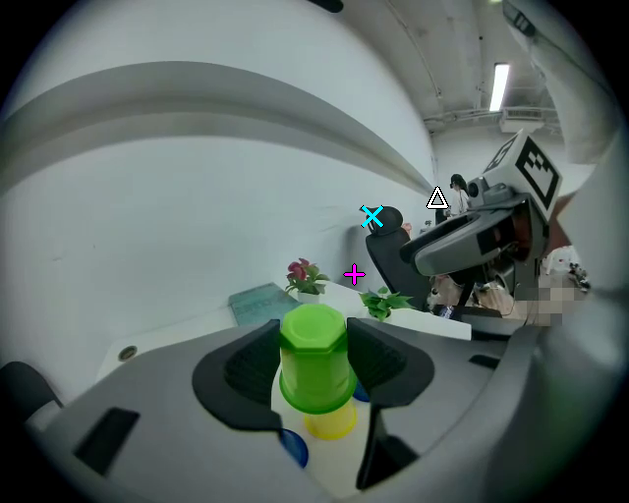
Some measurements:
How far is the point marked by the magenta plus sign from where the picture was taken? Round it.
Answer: about 93 centimeters
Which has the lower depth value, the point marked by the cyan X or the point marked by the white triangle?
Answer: the point marked by the cyan X
